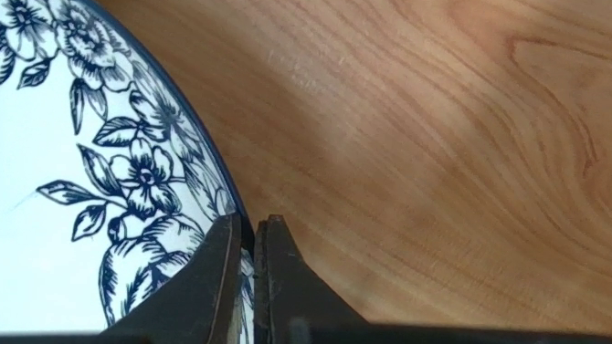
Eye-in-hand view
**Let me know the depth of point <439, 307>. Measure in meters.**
It's 0.197m away.

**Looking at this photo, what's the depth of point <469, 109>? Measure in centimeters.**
Point <469, 109> sits about 18.4cm away.

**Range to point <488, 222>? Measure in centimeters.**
Maybe 18.9cm.

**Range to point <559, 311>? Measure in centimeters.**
I'd say 19.0cm.

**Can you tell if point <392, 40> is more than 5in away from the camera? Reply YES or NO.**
YES

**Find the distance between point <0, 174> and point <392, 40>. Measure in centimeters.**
I'd say 14.9cm.

